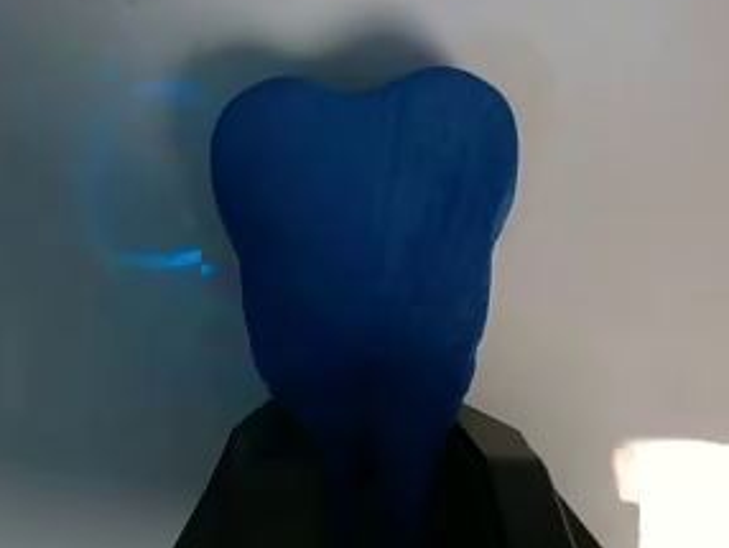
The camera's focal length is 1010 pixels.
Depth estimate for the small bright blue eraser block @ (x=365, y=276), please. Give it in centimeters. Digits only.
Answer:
12.2
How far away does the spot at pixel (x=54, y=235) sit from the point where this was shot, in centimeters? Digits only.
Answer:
14.7
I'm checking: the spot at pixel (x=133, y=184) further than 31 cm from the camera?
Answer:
no
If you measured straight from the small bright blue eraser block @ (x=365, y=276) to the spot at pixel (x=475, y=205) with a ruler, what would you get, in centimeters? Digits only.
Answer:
1.6
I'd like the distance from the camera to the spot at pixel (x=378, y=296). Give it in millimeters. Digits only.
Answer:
121
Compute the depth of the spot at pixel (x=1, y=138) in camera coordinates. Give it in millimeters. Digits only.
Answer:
143
